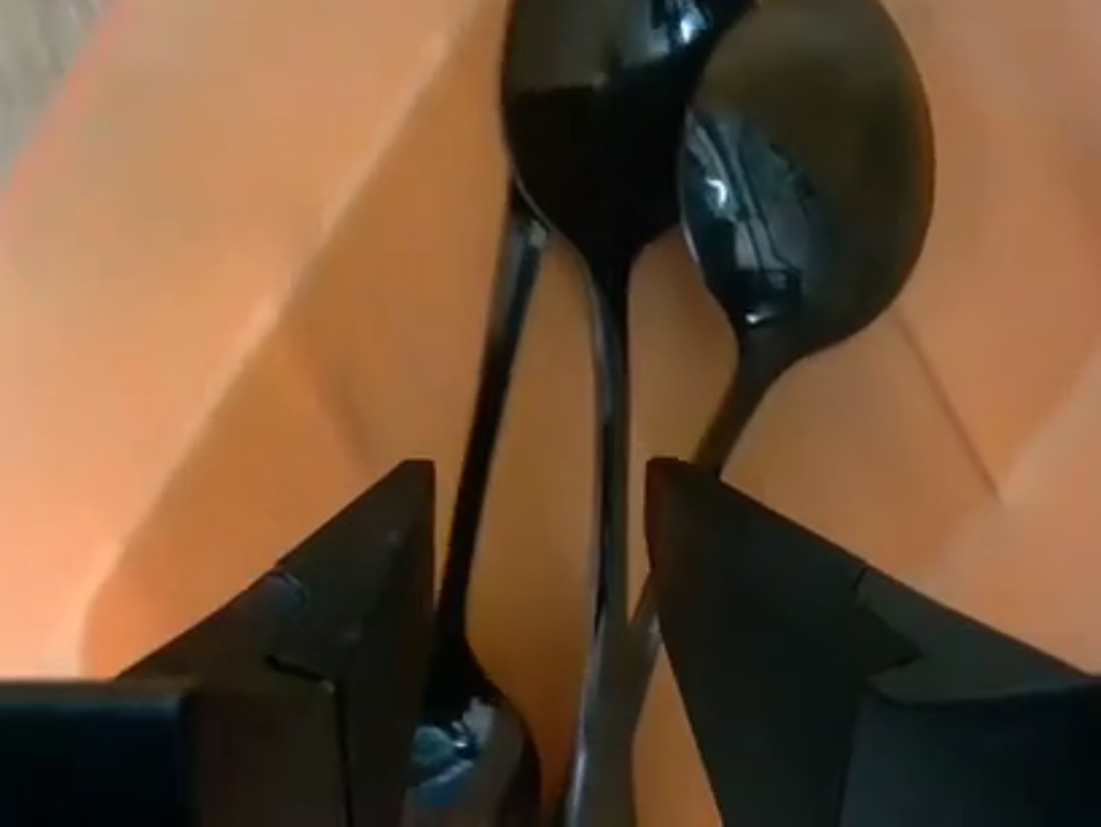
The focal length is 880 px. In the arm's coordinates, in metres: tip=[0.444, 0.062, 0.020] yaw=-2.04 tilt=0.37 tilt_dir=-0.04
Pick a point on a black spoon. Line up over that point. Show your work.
Black spoon: at (806, 165)
Spot straight below the gripper: (562, 467)
Gap right in the image: about 0.033 m
Gap up in the image: about 0.044 m
Image right, in the arm's axes = (cos(yaw), sin(yaw)) = (cos(-2.04), sin(-2.04)) = (-0.452, -0.892)
Image up, in the arm's axes = (-sin(yaw), cos(yaw)) = (0.892, -0.452)
Move = gap right * image right + gap up * image up = 0.033 * (-0.452, -0.892) + 0.044 * (0.892, -0.452) = (0.024, -0.049) m
Target = tip + move = (0.444, 0.062) + (0.024, -0.049) = (0.468, 0.013) m
Distance to move = sqrt(0.024^2 + (-0.049)^2) = 0.055 m
Lined up before the move (within 0.02 m)? 0.055 >= 0.02, so no
